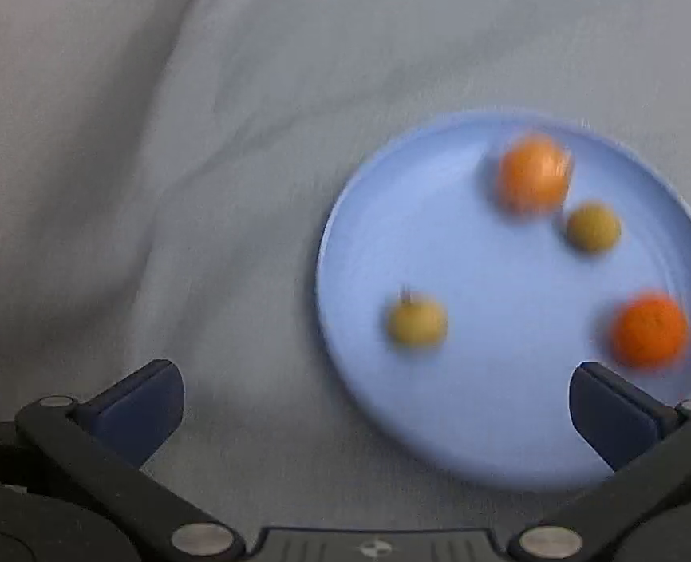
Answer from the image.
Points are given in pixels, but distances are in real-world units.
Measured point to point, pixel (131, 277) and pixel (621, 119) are 30.3 cm apart.
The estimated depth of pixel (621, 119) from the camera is 33.7 cm.
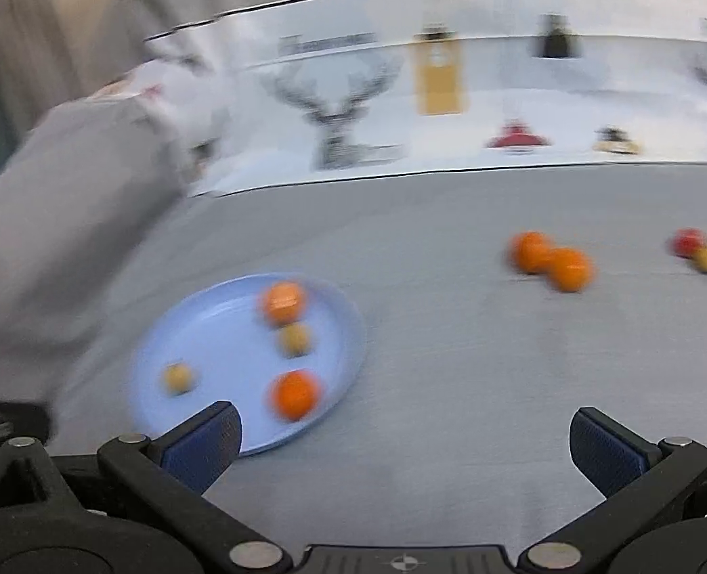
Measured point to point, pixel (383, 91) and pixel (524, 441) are 53.8 cm apart.
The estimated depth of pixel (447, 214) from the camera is 54.5 cm.
